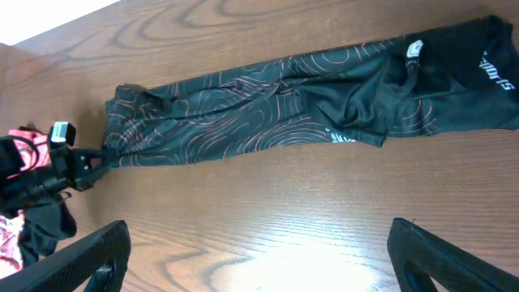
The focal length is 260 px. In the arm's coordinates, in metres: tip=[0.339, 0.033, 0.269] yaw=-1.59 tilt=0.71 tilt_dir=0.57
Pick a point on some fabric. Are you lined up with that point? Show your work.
Fabric: at (426, 83)
Going straight down, the gripper lands at: (350, 200)
Offset right in the picture ≈ 0.091 m
Offset up in the picture ≈ 0.131 m
Picture right, in the arm's axes = (cos(yaw), sin(yaw)) = (cos(-1.59), sin(-1.59)) = (-0.019, -1.000)
Picture up, in the arm's axes = (-sin(yaw), cos(yaw)) = (1.000, -0.019)
Move = offset right * picture right + offset up * picture up = 0.091 * (-0.019, -1.000) + 0.131 * (1.000, -0.019) = (0.129, -0.093) m
Target = tip + move = (0.339, 0.033) + (0.129, -0.093) = (0.468, -0.060) m
Distance to move = sqrt(0.129^2 + (-0.093)^2) = 0.159 m
Lined up (within 0.02 m)? 0.159 >= 0.02, so no
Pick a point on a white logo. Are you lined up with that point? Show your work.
White logo: at (415, 47)
Going straight down, the gripper lands at: (350, 200)
Offset right in the picture ≈ 0.084 m
Offset up in the picture ≈ 0.178 m
Picture right, in the arm's axes = (cos(yaw), sin(yaw)) = (cos(-1.59), sin(-1.59)) = (-0.019, -1.000)
Picture up, in the arm's axes = (-sin(yaw), cos(yaw)) = (1.000, -0.019)
Move = offset right * picture right + offset up * picture up = 0.084 * (-0.019, -1.000) + 0.178 * (1.000, -0.019) = (0.176, -0.087) m
Target = tip + move = (0.339, 0.033) + (0.176, -0.087) = (0.515, -0.054) m
Distance to move = sqrt(0.176^2 + (-0.087)^2) = 0.196 m
Lined up (within 0.02 m)? 0.196 >= 0.02, so no
